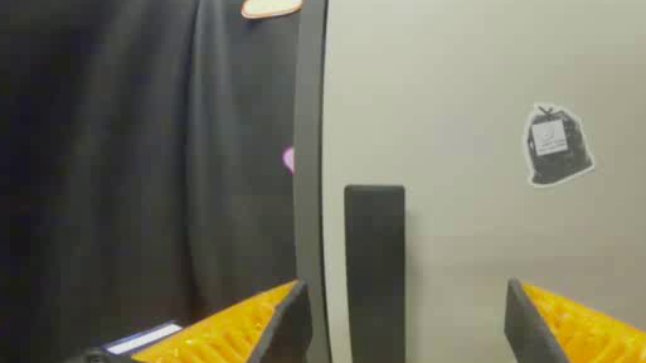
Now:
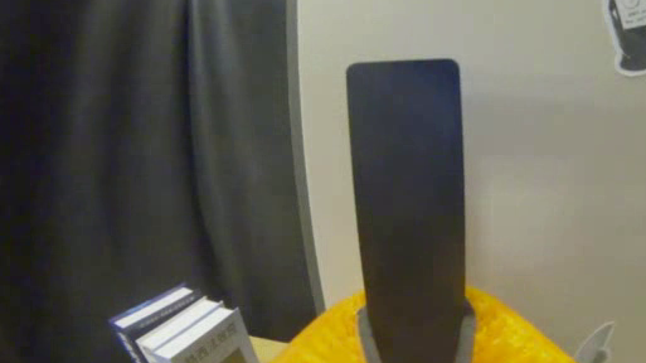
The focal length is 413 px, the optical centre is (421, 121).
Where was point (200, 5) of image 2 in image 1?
[203, 61]
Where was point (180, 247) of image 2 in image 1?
[170, 287]
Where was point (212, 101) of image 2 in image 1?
[208, 152]
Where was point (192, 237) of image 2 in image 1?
[181, 279]
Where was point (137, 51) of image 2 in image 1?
[141, 98]
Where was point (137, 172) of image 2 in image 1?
[133, 213]
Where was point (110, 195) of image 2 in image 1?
[106, 233]
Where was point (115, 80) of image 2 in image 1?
[118, 124]
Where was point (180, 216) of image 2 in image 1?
[171, 258]
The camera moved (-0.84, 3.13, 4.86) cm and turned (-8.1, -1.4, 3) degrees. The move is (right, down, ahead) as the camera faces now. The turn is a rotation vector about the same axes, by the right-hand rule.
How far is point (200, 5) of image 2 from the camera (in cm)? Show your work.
Same point in image 1: (203, 61)
Lens distortion: too large to triangulate
Depth ≈ 75.0 cm
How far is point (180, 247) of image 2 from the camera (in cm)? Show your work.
Same point in image 1: (170, 287)
Lens distortion: too large to triangulate
Depth ≈ 66.5 cm
